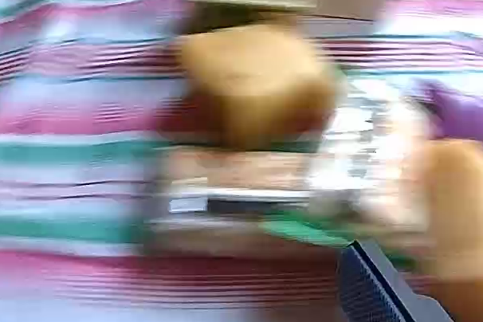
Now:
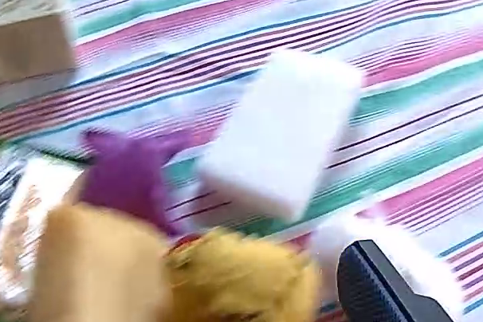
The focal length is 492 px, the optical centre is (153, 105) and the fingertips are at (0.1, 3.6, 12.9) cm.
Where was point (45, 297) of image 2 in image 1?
[451, 225]
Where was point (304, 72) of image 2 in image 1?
out of view
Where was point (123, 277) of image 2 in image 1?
out of view
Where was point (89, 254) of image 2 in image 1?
out of view
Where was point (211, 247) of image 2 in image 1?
out of view
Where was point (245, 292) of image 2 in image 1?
out of view
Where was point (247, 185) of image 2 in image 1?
out of view
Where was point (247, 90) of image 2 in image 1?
out of view
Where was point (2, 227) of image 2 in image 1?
[380, 149]
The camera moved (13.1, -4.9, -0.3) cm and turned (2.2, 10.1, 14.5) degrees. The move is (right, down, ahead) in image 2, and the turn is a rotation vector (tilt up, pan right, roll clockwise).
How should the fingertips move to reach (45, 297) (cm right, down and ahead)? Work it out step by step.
In image 1: (451, 225)
Lens distortion: too large to triangulate
Depth: about 17.2 cm
Right of the camera: about -4.1 cm
Down from the camera: about 7.2 cm
From the fingertips = (right, down, depth) - fingertips = (-4.1, 7.2, 17.2) - (0.1, 3.6, 12.9) = (-4.2, 3.6, 4.3) cm
Would closing now pinch that exact spot? no
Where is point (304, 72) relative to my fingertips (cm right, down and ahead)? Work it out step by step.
In image 1: out of view, so can't triangulate
Depth: about 26.3 cm
Right of the camera: about 8.3 cm
Down from the camera: about -1.8 cm
From the fingertips = (right, down, depth) - fingertips = (8.3, -1.8, 26.3) - (0.1, 3.6, 12.9) = (8.2, -5.4, 13.4) cm
Would closing now pinch that exact spot? no
